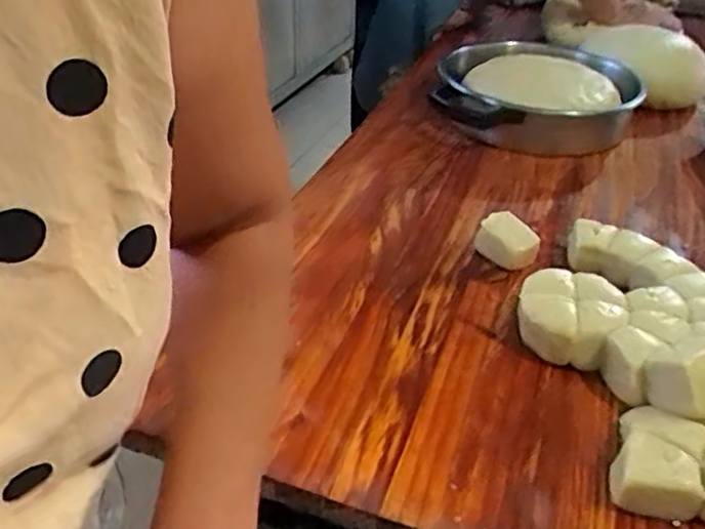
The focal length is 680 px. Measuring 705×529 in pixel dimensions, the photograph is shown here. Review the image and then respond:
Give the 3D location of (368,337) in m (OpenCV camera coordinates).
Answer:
(0.016, 0.073, 0.674)

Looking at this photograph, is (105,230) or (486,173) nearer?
(105,230)

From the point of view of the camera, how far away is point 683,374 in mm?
566

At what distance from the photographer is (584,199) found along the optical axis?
88.7 centimetres

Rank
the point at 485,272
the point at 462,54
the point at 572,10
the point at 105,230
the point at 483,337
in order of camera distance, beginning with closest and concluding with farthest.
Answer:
the point at 105,230 < the point at 483,337 < the point at 485,272 < the point at 462,54 < the point at 572,10

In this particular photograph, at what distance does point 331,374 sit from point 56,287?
420 mm

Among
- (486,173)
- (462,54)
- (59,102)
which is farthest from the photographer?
(462,54)

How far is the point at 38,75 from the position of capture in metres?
0.21

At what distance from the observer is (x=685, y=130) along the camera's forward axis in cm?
106.5

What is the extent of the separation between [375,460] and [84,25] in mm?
423

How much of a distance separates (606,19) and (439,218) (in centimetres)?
67.7

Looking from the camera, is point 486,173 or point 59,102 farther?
point 486,173

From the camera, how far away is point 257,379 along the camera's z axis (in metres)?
0.36

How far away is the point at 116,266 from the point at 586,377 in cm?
49.9

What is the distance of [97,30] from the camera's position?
0.702 feet

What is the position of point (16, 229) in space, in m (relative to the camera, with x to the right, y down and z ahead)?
(-0.108, -0.011, 0.219)

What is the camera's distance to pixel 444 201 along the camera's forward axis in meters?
0.90

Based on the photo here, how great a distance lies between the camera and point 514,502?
0.52m

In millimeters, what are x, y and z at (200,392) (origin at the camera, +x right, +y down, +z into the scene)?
(-81, 68, 364)

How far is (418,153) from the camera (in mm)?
1035

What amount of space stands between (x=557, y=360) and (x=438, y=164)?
42.9cm

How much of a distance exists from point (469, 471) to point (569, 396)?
13.8cm
